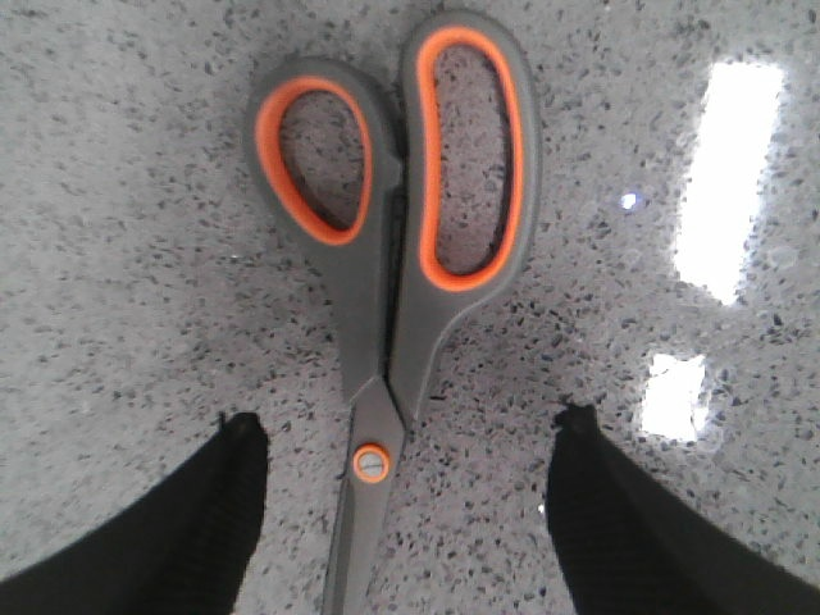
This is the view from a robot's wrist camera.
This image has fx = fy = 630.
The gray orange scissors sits 17.0 cm from the camera.
